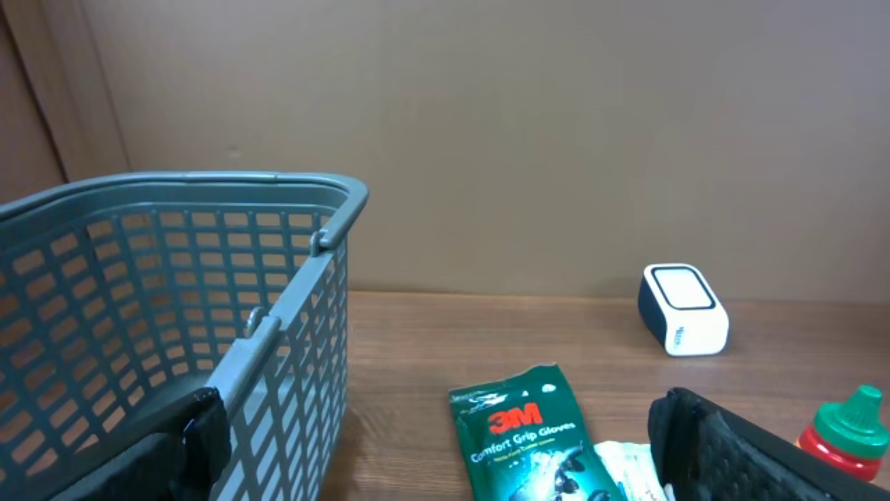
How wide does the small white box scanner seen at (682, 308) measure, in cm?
10.2cm
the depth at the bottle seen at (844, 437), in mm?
317mm
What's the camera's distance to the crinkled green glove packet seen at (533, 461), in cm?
43.5cm
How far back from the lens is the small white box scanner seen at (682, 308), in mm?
625mm
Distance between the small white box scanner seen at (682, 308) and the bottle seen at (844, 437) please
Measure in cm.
31.5cm
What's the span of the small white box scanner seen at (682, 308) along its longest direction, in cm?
14.3cm
